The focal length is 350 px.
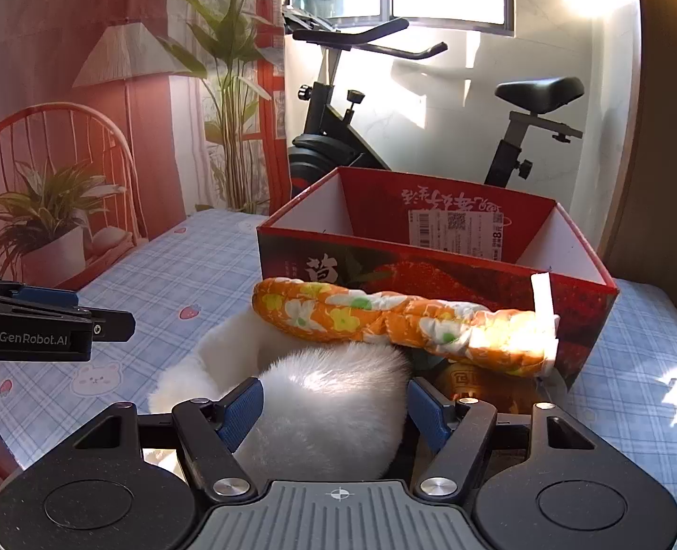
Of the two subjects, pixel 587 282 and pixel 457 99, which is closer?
pixel 587 282

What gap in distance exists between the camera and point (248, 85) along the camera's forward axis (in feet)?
2.630

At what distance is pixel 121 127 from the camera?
548 mm

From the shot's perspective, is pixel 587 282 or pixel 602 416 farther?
pixel 602 416

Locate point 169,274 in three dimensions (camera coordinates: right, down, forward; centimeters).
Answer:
(-24.7, -0.5, 47.5)

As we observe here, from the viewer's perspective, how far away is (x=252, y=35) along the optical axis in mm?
741

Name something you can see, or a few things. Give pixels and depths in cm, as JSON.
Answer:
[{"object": "open red cardboard box", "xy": [437, 273], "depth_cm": 25.5}, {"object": "orange floral padded cloth", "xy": [395, 323], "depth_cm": 18.2}]

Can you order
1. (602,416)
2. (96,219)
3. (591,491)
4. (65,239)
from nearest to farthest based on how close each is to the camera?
(591,491)
(602,416)
(65,239)
(96,219)

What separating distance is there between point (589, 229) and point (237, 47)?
97.7 cm

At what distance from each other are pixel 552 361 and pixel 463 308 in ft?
0.181

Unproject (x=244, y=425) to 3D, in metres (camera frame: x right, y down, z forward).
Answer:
(-0.030, 0.048, 0.102)

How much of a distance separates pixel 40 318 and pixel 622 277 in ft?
2.553

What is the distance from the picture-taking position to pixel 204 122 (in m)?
0.732

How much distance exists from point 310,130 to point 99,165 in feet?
2.270

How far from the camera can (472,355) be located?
0.557ft

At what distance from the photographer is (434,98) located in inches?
42.93

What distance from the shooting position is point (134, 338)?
35.6 cm

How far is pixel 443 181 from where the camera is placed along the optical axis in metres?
0.432
